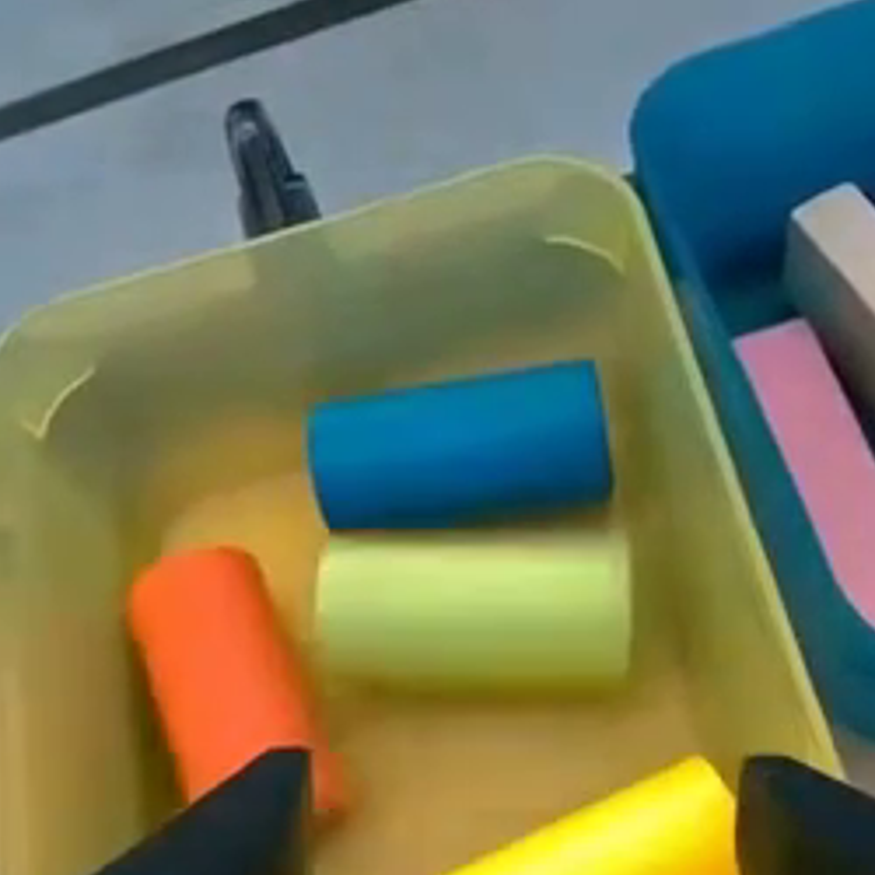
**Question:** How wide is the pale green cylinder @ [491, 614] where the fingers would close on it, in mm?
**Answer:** Approximately 30 mm.

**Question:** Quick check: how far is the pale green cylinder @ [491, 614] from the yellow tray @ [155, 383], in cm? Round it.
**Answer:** Roughly 9 cm.

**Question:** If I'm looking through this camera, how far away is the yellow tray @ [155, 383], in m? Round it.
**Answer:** 0.24 m from the camera.

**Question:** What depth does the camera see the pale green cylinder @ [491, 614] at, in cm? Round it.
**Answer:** Roughly 22 cm from the viewpoint.

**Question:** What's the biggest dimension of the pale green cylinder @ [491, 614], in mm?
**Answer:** It measures roughly 61 mm.

